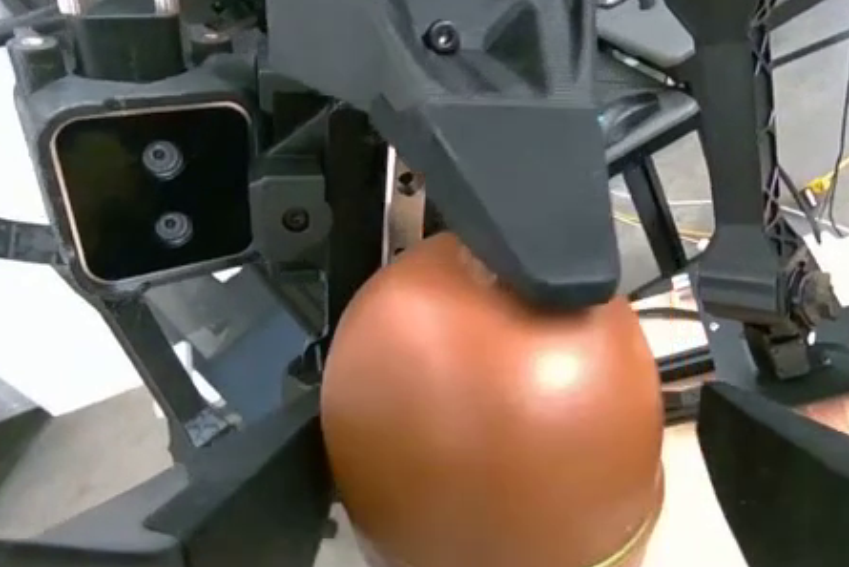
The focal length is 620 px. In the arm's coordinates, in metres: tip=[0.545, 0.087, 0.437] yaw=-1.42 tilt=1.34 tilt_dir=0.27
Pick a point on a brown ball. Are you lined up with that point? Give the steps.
Brown ball: pixel (491, 417)
Where the gripper would land if lowered straight down: (526, 407)
Offset right in the picture ≈ 0.004 m
Offset up in the picture ≈ -0.024 m
Picture right, in the arm's axes = (cos(yaw), sin(yaw)) = (cos(-1.42), sin(-1.42)) = (0.150, -0.989)
Picture up, in the arm's axes = (-sin(yaw), cos(yaw)) = (0.989, 0.150)
Move = offset right × picture right + offset up × picture up = 0.004 × (0.150, -0.989) + (-0.024) × (0.989, 0.150) = (-0.023, -0.008) m
New position = tip + move = (0.545, 0.087) + (-0.023, -0.008) = (0.522, 0.079) m
Length of the move = √((-0.023)² + (-0.008)²) = 0.024 m
Lined up (within 0.02 m)? 0.024 ≥ 0.02, so no
